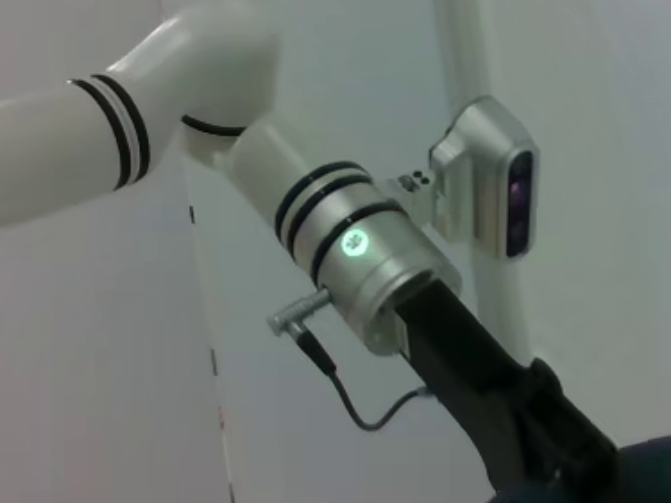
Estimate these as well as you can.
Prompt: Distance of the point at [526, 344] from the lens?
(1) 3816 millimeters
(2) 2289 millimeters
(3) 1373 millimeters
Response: 3

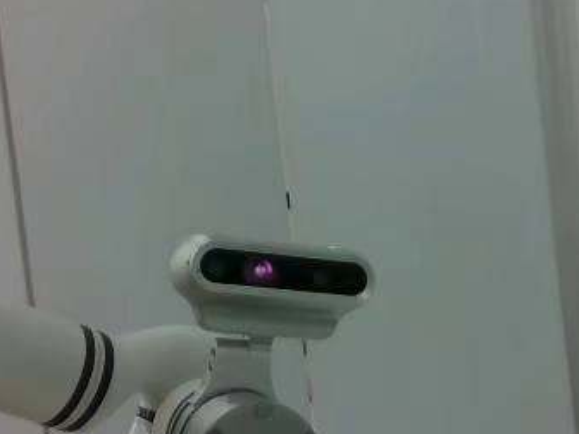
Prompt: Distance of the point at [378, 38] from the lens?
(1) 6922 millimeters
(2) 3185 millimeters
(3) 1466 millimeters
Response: 3

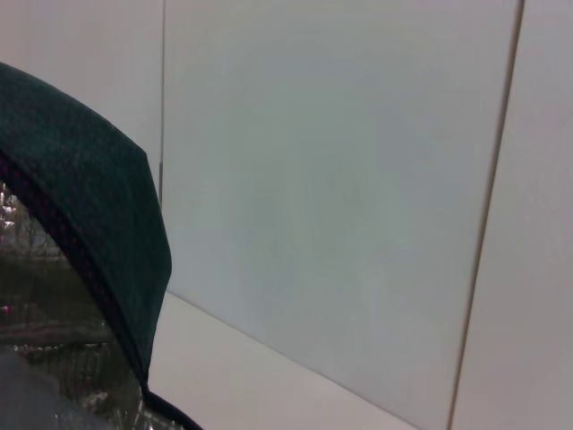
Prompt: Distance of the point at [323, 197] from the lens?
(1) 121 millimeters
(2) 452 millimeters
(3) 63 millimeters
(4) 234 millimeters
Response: 2

